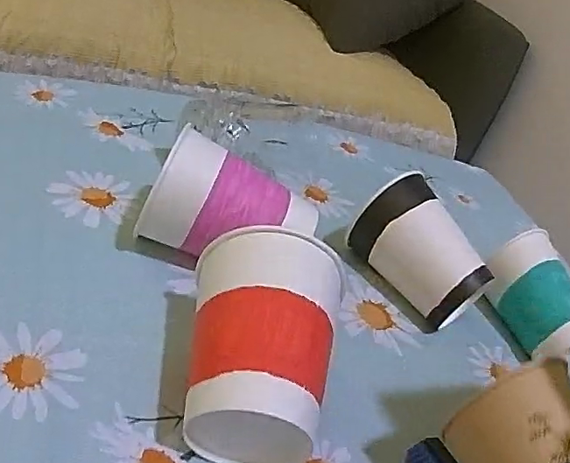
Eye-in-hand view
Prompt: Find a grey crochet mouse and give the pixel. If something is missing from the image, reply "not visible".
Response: not visible

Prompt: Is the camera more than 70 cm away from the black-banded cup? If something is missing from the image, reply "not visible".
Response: no

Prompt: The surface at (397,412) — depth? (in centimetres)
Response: 28.5 cm

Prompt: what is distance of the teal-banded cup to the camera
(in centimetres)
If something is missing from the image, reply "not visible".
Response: 36.6 cm

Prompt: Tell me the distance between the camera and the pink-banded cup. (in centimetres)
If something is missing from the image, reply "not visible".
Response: 28.9 cm

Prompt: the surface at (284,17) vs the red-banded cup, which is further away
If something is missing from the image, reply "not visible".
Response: the surface at (284,17)

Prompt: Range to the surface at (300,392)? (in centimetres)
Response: 19.9 cm

